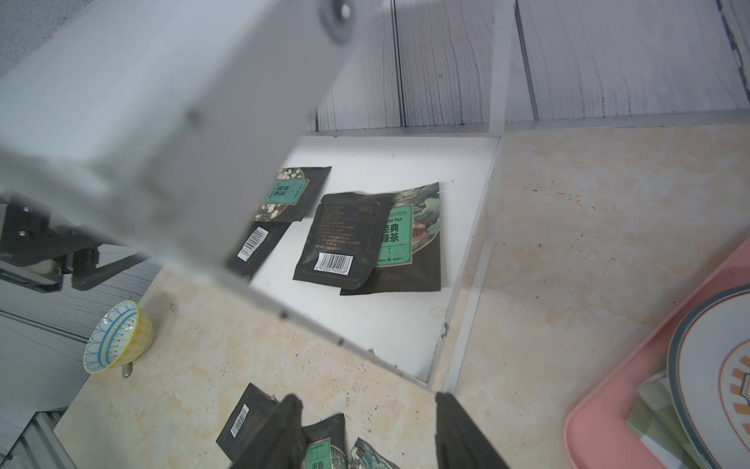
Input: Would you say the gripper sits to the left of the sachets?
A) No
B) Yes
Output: A)
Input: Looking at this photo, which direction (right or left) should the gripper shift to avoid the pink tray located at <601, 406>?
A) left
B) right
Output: A)
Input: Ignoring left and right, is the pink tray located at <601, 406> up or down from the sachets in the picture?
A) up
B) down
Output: B)
